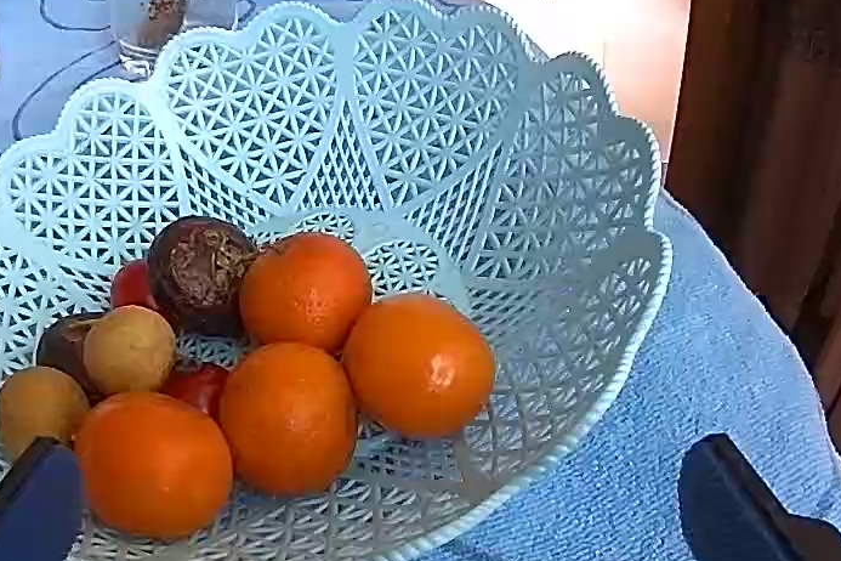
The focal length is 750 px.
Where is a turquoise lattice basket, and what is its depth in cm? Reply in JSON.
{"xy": [487, 171], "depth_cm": 24.5}
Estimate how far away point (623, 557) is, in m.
0.159
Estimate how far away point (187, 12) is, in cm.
36.3
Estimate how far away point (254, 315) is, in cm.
20.3
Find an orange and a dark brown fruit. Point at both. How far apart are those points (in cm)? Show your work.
Orange: pixel (284, 402), depth ≈ 17.3 cm
Dark brown fruit: pixel (197, 265), depth ≈ 21.5 cm
Offset in the image plane ≈ 4.3 cm
Depth offset = 21.5 - 17.3 = 4.2 cm
Straight-line distance = √(offset in the image plane² + depth offset²) = √(4.3² + 4.2²) = 6.0 cm
